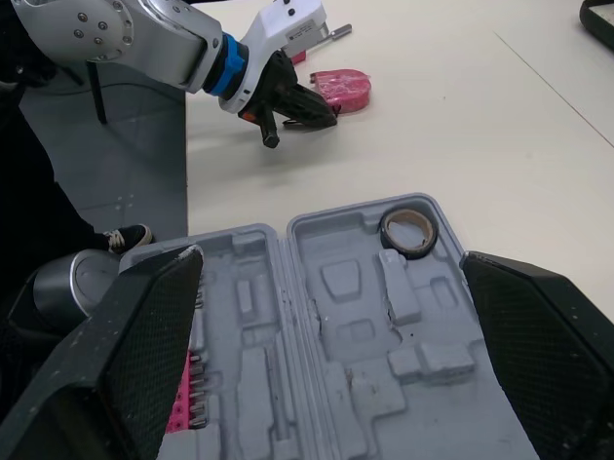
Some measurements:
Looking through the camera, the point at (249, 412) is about 21.5 cm away.
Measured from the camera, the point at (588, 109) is 38.3 cm away.
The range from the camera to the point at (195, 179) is 36.1 cm.
